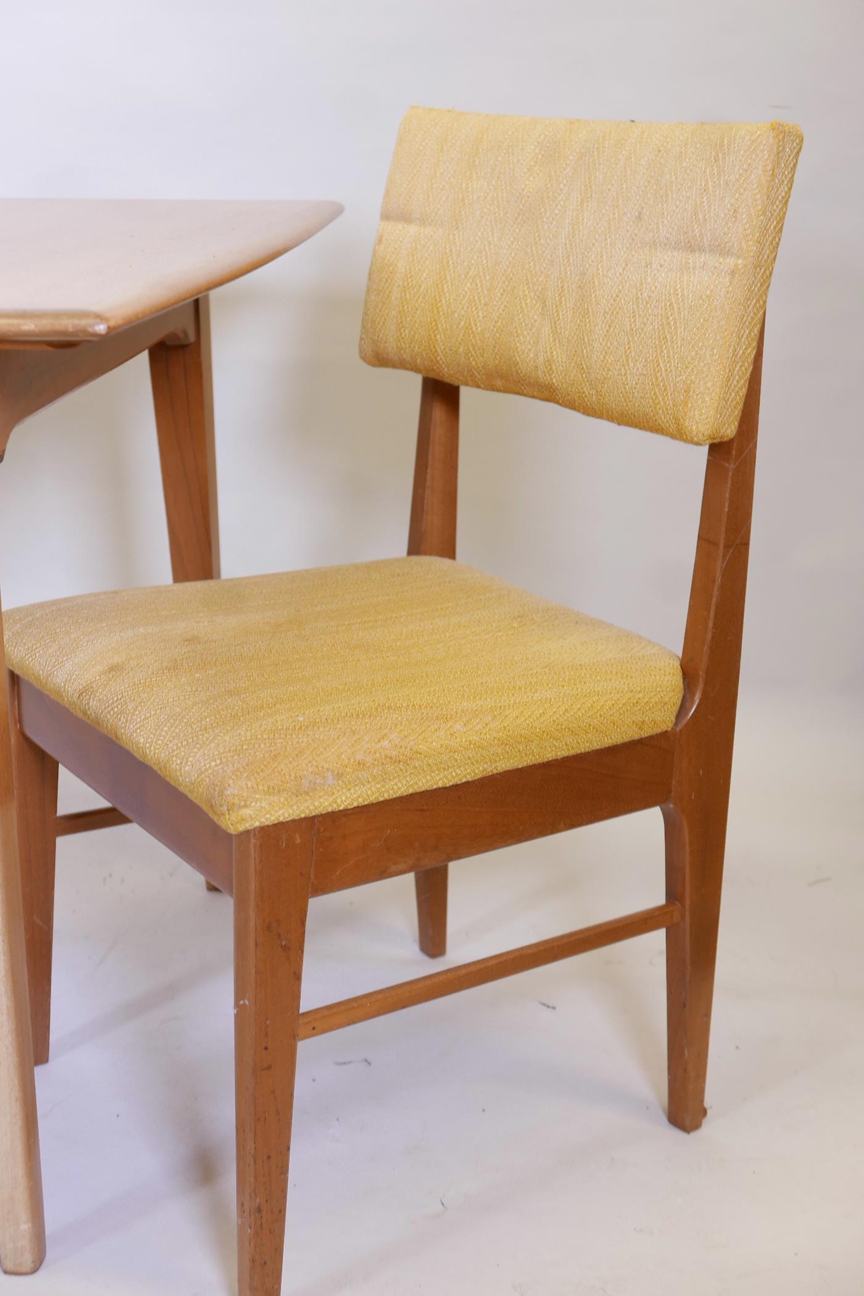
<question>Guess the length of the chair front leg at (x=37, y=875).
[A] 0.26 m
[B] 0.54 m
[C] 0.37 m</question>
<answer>C</answer>
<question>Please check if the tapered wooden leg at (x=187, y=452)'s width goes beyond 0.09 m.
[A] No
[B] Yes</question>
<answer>A</answer>
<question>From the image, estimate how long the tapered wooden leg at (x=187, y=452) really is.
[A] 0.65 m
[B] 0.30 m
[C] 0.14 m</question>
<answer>A</answer>
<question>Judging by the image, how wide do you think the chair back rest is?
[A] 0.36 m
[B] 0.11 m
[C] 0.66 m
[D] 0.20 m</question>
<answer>A</answer>
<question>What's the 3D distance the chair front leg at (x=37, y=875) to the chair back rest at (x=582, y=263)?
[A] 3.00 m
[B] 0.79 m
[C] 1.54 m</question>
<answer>B</answer>
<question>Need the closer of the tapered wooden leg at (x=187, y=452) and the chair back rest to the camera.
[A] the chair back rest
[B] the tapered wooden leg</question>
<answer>A</answer>
